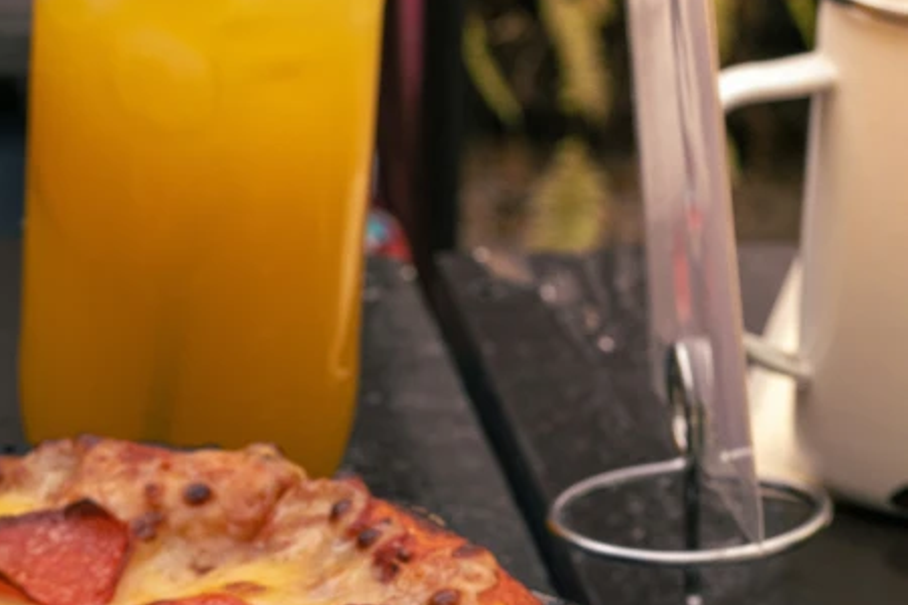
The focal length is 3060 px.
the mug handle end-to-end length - 3.0 inches
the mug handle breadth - 1.1 inches
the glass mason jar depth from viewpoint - 29.4 inches
